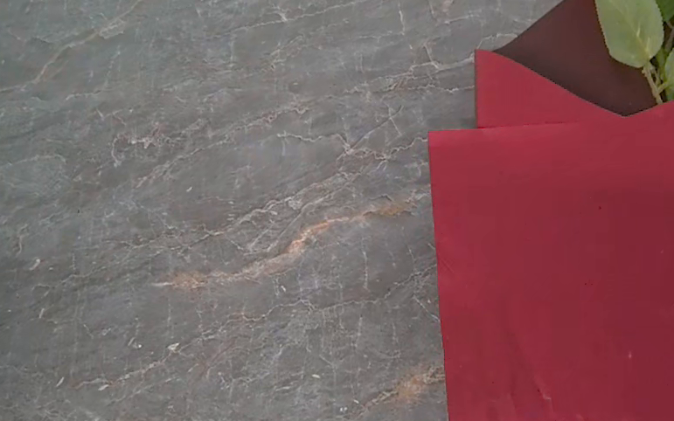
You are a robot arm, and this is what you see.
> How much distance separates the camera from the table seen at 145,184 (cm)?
I'd estimate 44.8cm.
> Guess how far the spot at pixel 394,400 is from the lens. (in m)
Its depth is about 0.309m.
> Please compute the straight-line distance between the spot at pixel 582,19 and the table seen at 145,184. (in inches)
That's roughly 12.7in.
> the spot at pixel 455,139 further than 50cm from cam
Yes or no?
No
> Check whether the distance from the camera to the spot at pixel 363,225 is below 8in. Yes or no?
No
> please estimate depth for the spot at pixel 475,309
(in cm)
That's 27.9cm.
